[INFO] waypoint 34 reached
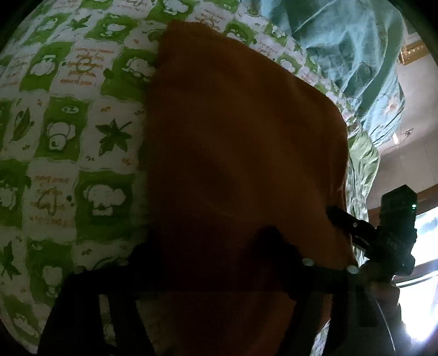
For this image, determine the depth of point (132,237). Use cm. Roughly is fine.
9
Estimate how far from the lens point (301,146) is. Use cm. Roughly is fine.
14
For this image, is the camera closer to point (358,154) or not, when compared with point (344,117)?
No.
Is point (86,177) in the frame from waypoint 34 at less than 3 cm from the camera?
No.
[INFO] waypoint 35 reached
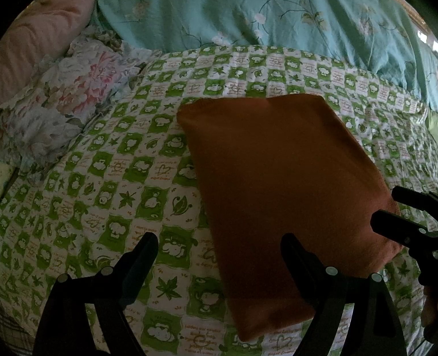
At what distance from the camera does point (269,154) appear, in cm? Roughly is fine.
20
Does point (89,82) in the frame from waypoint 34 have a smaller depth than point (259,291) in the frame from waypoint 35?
Yes.
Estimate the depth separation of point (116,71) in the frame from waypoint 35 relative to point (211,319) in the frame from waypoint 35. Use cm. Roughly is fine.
19
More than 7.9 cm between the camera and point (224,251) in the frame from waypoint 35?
Yes.
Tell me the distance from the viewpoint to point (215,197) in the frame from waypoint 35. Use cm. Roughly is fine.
18
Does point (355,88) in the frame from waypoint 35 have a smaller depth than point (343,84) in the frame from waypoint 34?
No.
